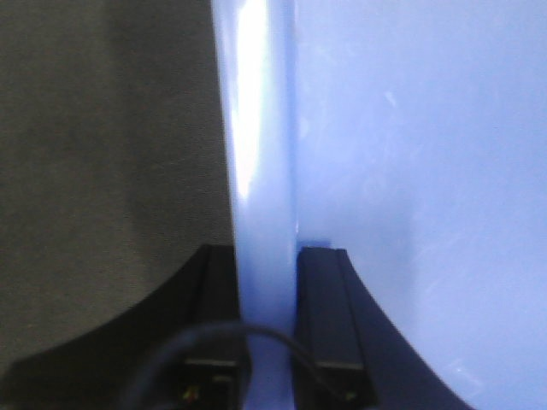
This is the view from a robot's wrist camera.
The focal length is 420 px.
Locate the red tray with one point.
There isn't a red tray in this view.
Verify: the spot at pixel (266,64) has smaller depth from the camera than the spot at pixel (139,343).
No
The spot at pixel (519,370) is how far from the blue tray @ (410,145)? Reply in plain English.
About 94mm, straight-line.
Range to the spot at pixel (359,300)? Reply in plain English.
The camera is 88mm from the spot at pixel (359,300).
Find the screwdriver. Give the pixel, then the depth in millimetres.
I don't see a screwdriver.
